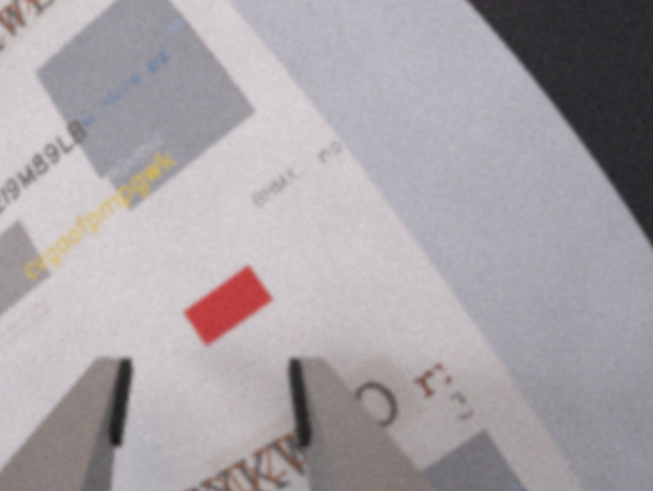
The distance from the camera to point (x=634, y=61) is 12.1 cm.
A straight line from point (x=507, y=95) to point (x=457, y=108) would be 1.2 cm long.
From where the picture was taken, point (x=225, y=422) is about 13.0 cm away.
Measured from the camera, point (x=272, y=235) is 12.8 cm away.
